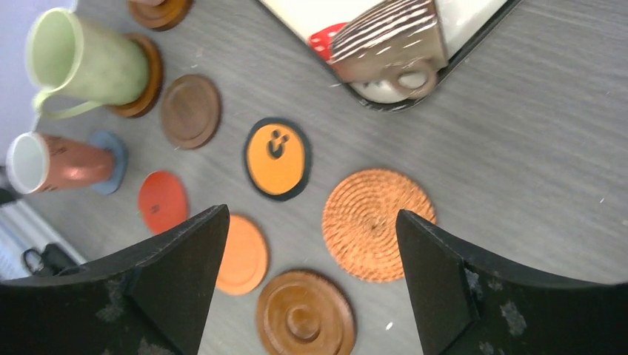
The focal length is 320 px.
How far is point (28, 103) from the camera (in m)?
0.54
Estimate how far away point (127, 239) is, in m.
0.43
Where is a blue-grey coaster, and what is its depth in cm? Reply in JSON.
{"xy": [103, 140], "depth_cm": 44.1}
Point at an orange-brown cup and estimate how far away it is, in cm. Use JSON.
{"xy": [53, 163], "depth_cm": 35.0}
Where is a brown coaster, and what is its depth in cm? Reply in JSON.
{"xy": [375, 192], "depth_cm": 30.4}
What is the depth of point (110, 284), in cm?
6.6
